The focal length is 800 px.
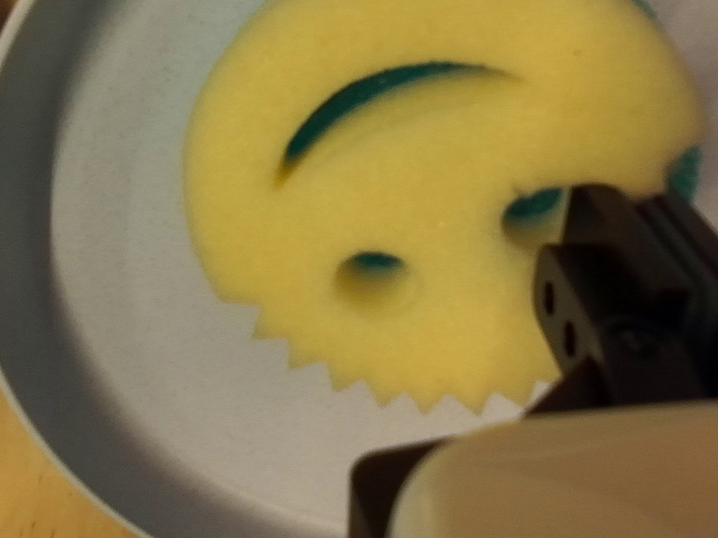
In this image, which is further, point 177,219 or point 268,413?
point 268,413

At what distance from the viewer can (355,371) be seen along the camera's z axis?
0.571ft

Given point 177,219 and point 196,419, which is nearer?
point 177,219

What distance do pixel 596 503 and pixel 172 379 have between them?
0.600 feet

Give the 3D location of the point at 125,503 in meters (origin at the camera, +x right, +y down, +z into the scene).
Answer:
(-0.071, 0.071, 0.238)

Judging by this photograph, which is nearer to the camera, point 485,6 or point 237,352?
point 485,6

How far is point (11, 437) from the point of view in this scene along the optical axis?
251mm

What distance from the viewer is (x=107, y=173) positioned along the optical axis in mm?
200

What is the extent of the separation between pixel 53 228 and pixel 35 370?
0.132ft

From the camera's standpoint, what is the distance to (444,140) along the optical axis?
5.73 inches

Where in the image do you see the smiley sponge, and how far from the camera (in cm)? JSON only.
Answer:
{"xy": [440, 152], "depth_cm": 14.7}

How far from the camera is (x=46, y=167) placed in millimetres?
196

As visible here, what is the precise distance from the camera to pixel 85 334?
0.226m

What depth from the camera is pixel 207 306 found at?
224mm

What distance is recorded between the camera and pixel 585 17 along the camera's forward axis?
136 millimetres

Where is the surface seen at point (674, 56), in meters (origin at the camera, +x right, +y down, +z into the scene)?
(0.055, -0.037, 0.143)

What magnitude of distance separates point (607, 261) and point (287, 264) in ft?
0.196

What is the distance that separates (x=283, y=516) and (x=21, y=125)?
0.155 meters
